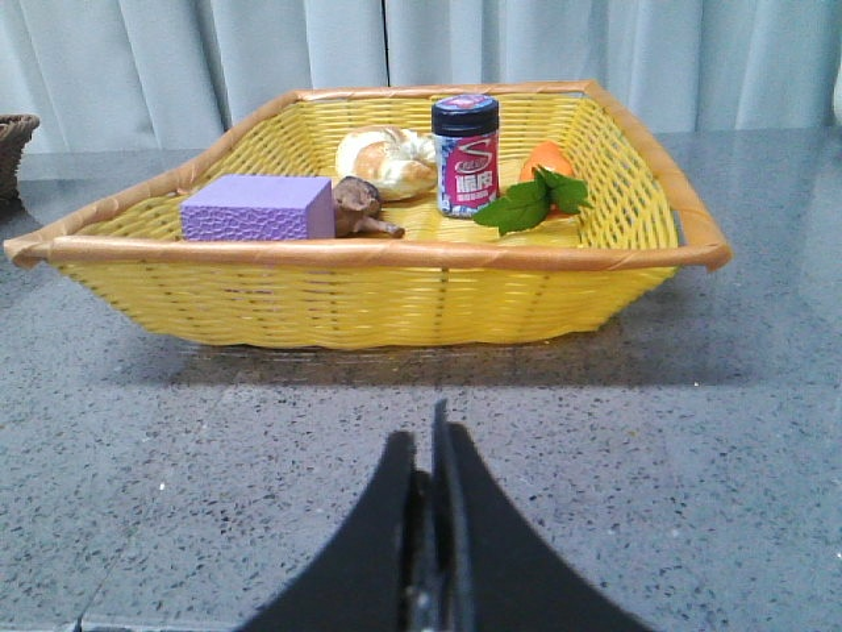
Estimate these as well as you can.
Using the camera axes x right, y up, z forward, what are the x, y, z coordinates of the dark-lidded jar in centimetres?
(3.3, 12.2, 43.8)

Where in 3D space is the bread roll, relative to the camera? Use the camera axes x right, y up, z forward and give the answer in centimetres.
(-2.0, 10.8, 48.8)

